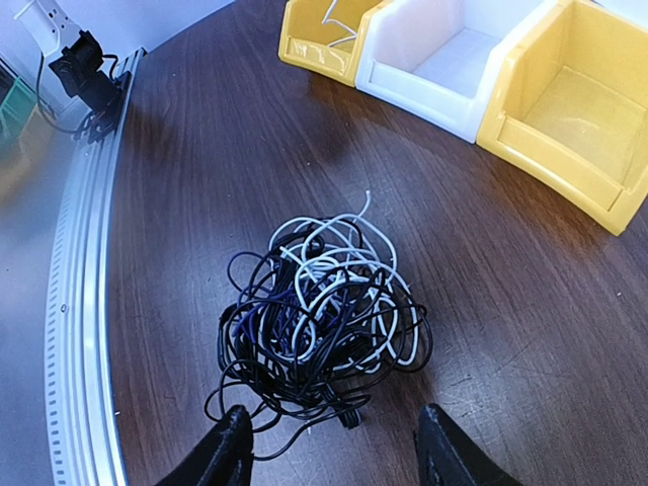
Operator: As a diptych made by cutting this image in two, which panel shows the part of the white plastic bin at (435, 53), left or right?
Robot: Right.
Operator: To centre the white plastic bin at (435, 53) in view, should the wrist camera pan left or right?
Robot: Right.
